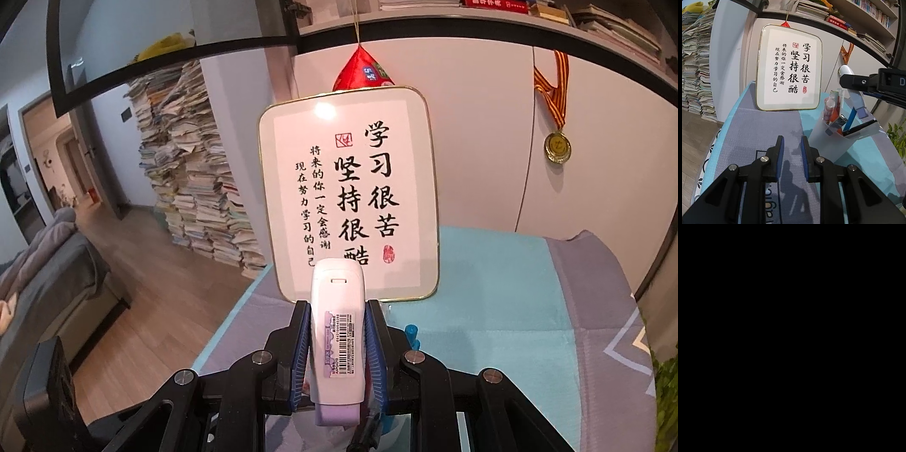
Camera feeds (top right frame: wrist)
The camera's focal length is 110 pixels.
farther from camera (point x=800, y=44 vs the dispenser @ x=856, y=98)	point x=800, y=44
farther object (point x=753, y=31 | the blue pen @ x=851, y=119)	point x=753, y=31
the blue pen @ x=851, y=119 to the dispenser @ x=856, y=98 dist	0.057 meters
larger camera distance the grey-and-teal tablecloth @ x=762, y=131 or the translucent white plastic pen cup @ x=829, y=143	the grey-and-teal tablecloth
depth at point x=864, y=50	0.504 meters
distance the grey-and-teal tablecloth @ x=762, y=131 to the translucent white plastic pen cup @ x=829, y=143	0.139 meters
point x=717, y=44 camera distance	0.379 meters
